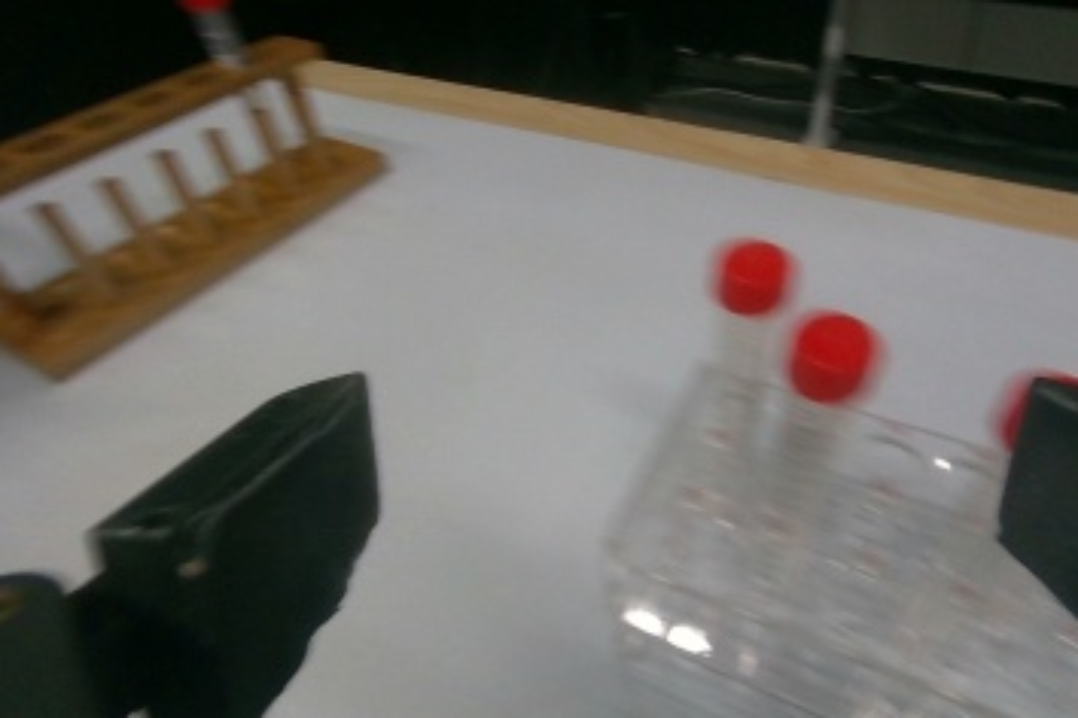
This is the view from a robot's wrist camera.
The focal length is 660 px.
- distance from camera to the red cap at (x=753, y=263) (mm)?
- 171 mm
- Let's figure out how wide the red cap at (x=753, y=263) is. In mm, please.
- 17 mm
